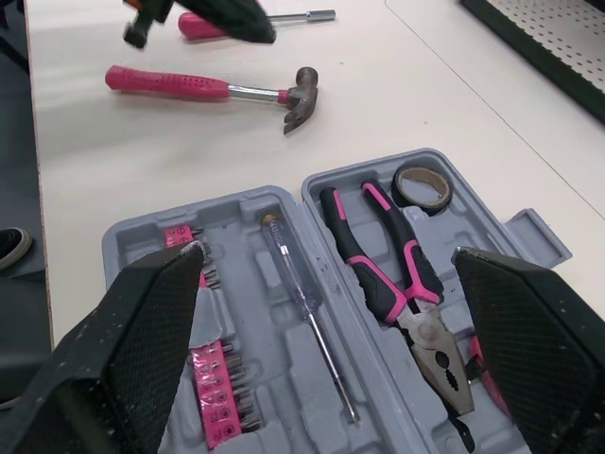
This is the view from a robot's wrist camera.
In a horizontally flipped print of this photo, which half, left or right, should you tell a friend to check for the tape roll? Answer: left
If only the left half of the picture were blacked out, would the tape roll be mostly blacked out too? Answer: no
